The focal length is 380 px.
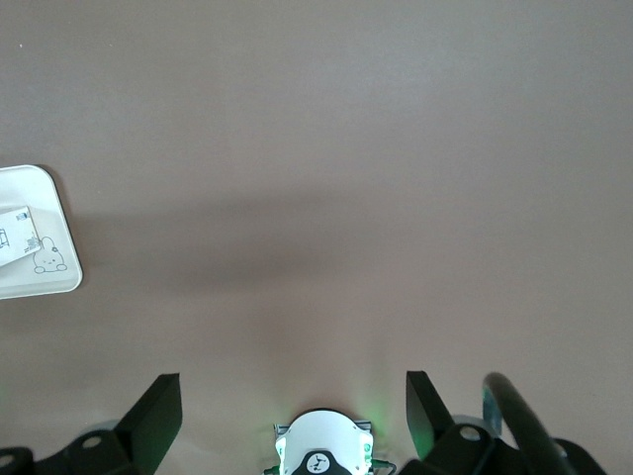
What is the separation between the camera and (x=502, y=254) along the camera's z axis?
622 millimetres

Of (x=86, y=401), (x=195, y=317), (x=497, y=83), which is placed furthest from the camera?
(x=86, y=401)

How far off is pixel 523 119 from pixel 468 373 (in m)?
0.441

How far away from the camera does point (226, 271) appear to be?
65.2cm

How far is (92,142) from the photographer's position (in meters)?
0.597

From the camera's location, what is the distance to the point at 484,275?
634 mm

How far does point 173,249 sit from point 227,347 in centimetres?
20.3

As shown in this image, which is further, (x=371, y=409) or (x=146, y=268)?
(x=371, y=409)

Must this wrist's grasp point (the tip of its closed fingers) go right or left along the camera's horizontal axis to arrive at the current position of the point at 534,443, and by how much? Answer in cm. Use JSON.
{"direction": "right", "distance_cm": 6.5}

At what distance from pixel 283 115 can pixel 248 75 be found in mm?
75

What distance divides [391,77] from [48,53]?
0.507 meters

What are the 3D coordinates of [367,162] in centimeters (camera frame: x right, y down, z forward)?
(7.4, -11.7, 58.9)

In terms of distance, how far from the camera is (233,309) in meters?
0.672

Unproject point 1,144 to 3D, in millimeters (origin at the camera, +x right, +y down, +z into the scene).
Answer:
(-506, -150, 605)

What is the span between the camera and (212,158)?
598 mm

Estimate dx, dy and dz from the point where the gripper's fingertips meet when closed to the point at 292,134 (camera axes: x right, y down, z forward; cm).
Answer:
(-3.0, -21.9, 41.8)

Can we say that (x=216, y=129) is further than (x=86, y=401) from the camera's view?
No

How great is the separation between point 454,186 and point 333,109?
22.0 centimetres

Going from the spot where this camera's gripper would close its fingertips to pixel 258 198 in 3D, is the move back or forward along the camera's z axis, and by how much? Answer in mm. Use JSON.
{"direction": "forward", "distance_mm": 449}

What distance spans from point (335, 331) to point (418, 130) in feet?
1.187

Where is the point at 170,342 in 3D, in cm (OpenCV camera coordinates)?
(-27.1, 19.0, 69.7)

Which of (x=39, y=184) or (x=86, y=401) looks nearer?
(x=39, y=184)

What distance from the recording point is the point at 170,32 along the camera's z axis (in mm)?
548

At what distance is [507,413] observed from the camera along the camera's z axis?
111 mm

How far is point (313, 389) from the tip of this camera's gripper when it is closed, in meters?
0.593

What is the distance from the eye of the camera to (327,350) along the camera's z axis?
0.688 meters

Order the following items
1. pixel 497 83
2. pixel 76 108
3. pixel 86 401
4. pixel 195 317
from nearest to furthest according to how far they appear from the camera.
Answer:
1. pixel 497 83
2. pixel 76 108
3. pixel 195 317
4. pixel 86 401
